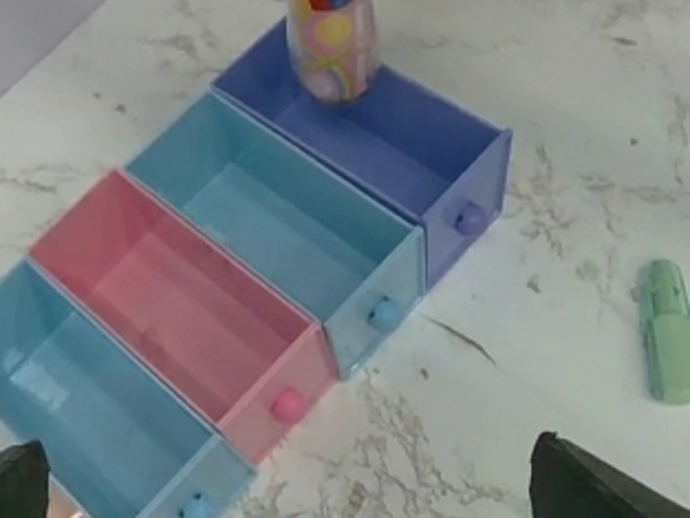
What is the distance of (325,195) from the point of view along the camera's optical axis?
515 millimetres

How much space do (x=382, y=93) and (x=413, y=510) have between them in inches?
9.82

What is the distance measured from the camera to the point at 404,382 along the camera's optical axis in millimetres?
497

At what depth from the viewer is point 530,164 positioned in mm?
560

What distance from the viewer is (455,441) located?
476mm

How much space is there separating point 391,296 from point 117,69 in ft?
0.981

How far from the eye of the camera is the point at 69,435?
0.501 metres

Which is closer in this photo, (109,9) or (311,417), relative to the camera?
(311,417)

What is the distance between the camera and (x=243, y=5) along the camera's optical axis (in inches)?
25.94

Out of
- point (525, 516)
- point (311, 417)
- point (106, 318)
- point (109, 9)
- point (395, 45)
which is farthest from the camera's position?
point (109, 9)

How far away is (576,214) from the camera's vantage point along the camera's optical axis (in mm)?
538

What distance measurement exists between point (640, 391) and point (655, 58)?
23.3 cm

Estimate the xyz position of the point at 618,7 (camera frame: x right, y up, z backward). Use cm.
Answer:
(18.4, 16.8, -61.4)

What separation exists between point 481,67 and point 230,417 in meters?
0.313

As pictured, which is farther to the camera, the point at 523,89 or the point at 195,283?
the point at 523,89

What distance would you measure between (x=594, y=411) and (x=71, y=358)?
1.022 feet

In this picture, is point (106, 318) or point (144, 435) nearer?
point (144, 435)

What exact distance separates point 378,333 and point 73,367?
19.0 centimetres

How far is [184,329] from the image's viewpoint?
0.527 meters

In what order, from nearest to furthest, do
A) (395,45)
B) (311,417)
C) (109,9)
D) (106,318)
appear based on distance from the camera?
(311,417) < (106,318) < (395,45) < (109,9)

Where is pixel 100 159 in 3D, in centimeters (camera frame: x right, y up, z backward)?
(-17.1, 6.9, -60.6)

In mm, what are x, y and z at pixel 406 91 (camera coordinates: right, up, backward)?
(35, 96, -520)

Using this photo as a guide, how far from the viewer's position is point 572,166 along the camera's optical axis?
55.5 cm
